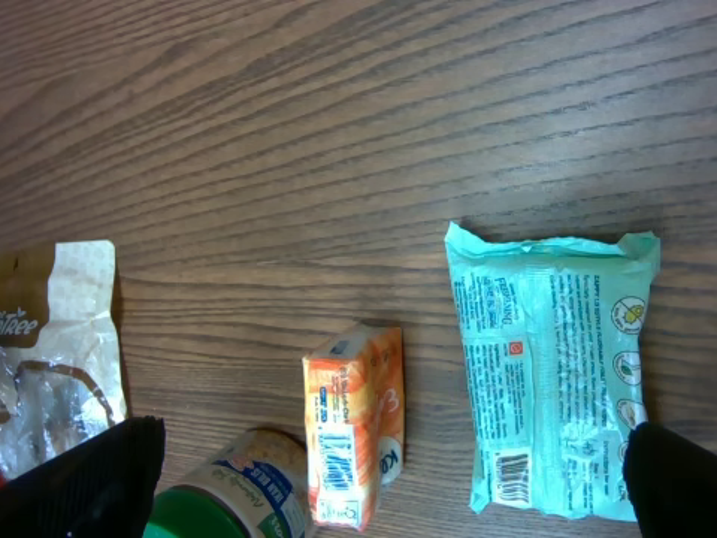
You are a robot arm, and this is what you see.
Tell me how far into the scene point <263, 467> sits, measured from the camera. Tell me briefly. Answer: Close to 239 millimeters.
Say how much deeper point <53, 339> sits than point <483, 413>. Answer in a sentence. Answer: I'd say 110 millimeters.
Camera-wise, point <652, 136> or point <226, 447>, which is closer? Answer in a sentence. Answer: Point <652, 136> is in front.
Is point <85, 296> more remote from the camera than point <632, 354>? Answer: yes
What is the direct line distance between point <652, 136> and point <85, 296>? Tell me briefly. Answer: 309 millimeters
